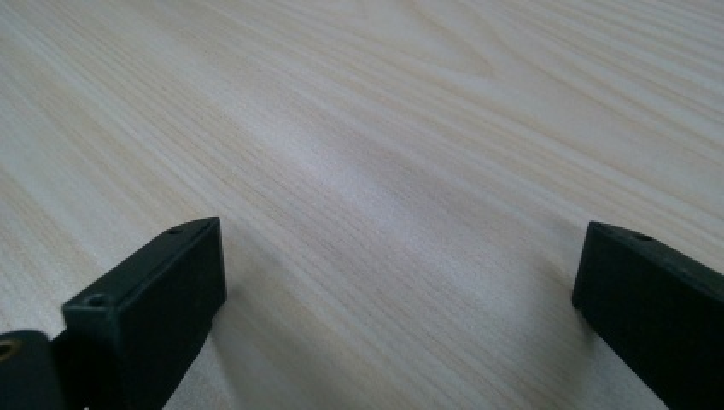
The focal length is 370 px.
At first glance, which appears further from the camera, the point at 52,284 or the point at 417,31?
the point at 417,31

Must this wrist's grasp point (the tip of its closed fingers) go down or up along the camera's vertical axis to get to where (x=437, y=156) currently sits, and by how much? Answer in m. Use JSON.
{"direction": "up", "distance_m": 0.022}

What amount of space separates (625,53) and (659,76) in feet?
0.048

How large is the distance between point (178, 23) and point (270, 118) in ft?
0.218

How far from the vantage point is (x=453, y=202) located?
0.111 metres

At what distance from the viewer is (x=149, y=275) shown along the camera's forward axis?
61 mm

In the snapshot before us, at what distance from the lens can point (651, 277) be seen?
0.061m

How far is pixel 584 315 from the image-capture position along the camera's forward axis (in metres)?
0.093

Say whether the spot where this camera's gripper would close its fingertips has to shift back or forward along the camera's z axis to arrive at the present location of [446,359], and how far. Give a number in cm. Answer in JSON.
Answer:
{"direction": "back", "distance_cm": 2.1}

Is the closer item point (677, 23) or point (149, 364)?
point (149, 364)

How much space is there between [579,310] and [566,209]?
0.030m

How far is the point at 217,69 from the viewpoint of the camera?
137 millimetres

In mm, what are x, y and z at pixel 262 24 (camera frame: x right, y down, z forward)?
(-40, -73, 149)

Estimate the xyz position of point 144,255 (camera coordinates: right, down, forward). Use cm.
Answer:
(-4.0, 0.9, 6.7)

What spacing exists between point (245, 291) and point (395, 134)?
0.220ft

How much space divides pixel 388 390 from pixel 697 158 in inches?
4.75

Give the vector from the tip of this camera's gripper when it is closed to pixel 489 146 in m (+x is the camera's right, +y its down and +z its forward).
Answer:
(0.033, -0.026, 0.008)

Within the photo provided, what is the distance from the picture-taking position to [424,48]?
142 millimetres

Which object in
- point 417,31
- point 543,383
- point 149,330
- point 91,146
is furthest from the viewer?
point 417,31

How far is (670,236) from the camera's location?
10.6cm

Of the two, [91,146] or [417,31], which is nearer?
[91,146]

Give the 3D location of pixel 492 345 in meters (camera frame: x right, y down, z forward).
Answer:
(0.033, 0.035, 0.092)

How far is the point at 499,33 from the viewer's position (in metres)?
0.146

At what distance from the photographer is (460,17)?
15.0cm

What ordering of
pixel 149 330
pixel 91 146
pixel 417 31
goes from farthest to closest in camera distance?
pixel 417 31 > pixel 91 146 > pixel 149 330

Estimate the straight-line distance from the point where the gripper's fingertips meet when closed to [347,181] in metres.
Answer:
0.019

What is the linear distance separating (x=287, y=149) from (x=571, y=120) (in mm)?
96
